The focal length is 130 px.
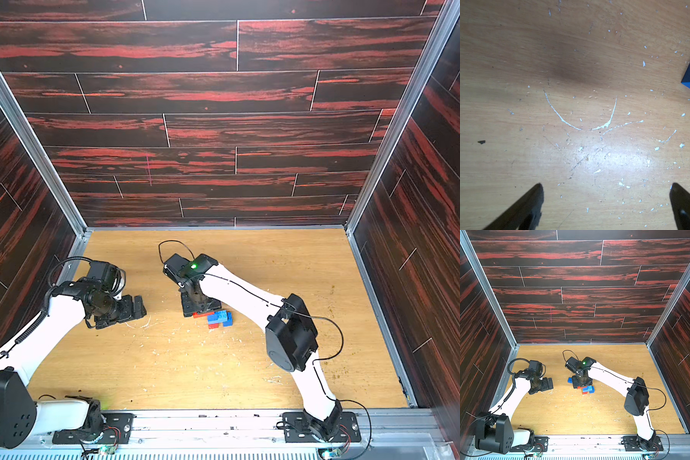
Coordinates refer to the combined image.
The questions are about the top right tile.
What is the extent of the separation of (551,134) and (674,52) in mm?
217

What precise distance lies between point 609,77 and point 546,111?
0.322 feet

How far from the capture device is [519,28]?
16.7 cm

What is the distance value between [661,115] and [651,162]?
8.1 centimetres

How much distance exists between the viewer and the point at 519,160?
200mm

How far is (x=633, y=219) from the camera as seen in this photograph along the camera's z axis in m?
0.229

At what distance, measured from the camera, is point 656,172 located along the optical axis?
209 mm

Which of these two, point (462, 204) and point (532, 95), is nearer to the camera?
point (532, 95)

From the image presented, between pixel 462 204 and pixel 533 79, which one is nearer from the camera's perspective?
pixel 533 79

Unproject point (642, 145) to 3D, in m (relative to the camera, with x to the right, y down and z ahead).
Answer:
(0.114, 0.048, 0.198)

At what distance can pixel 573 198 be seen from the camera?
215 millimetres

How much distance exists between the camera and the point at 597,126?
7.53 inches

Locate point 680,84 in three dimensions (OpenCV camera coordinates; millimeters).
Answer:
(170, -46, 178)

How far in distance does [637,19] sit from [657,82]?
8.7 centimetres

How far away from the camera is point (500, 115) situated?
18.7 centimetres

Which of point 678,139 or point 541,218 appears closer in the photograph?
point 678,139

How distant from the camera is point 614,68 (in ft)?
0.572

